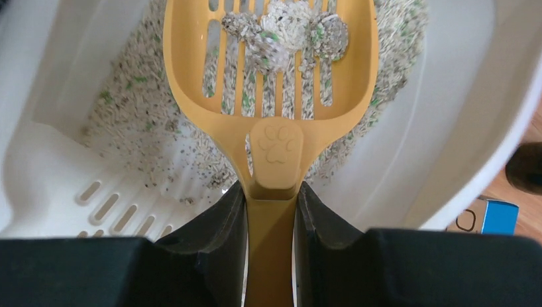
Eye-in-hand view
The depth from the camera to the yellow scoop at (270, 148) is 0.112 m.
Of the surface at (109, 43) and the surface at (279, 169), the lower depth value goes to the surface at (279, 169).
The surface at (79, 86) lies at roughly 0.209 m from the camera.
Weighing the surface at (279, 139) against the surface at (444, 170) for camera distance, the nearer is the surface at (279, 139).
